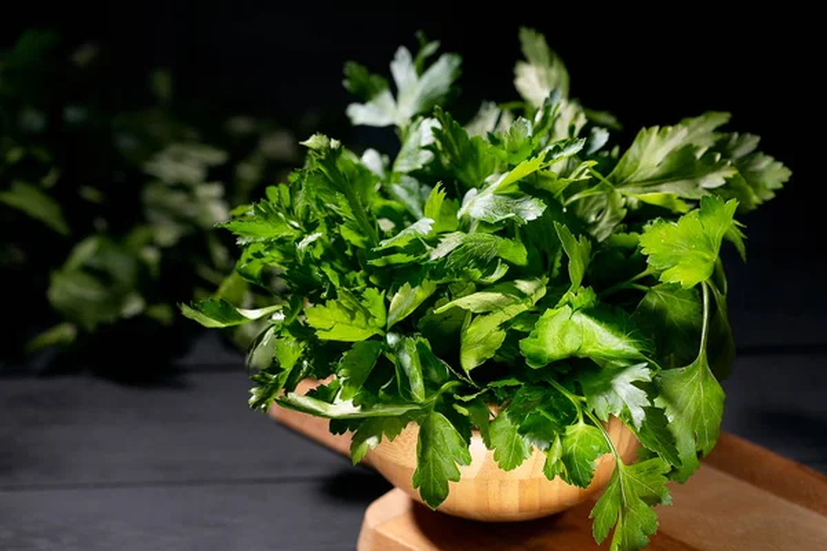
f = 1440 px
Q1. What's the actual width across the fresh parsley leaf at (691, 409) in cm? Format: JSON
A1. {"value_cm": 2.8}

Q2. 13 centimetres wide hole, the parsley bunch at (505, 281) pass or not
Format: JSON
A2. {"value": false}

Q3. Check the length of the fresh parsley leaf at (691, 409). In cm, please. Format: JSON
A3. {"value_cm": 4.4}

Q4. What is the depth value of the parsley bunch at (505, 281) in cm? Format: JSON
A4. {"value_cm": 61.0}

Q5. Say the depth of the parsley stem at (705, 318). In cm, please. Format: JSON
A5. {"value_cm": 60.2}

